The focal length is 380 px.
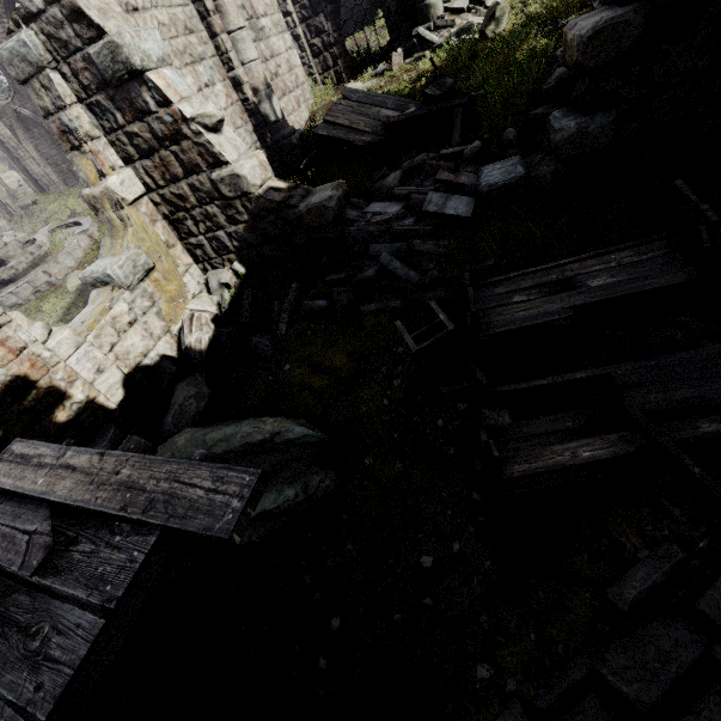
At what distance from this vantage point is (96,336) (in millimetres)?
5639

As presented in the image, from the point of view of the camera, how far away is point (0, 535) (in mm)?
2422

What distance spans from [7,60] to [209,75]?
423 centimetres

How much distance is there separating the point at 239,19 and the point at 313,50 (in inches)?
190

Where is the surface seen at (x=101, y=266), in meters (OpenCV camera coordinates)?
(-4.14, -1.50, 6.07)

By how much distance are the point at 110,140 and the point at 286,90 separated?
7752 millimetres

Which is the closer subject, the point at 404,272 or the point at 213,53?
the point at 404,272

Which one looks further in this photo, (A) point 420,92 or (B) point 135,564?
(A) point 420,92

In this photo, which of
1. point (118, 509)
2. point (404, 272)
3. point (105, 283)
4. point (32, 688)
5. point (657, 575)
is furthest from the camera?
point (105, 283)

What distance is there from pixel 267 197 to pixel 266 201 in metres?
0.07

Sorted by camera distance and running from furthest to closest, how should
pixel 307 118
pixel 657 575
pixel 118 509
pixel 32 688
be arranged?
pixel 307 118 > pixel 657 575 > pixel 118 509 > pixel 32 688

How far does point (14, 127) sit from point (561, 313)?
31678mm

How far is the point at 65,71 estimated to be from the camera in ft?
18.1

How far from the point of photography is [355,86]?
12.1 m

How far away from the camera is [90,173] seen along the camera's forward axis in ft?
19.9

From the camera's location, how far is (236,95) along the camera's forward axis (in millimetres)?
9506

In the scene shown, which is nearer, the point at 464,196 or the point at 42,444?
the point at 42,444

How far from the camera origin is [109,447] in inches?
194

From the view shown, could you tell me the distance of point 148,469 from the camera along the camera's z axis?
2328mm

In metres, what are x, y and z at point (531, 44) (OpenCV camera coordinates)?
(3.83, -7.08, 8.61)

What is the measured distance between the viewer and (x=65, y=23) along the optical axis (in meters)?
5.11

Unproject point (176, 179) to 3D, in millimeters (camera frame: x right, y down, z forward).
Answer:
(-3103, -3036, 6413)

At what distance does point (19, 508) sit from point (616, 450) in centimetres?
441
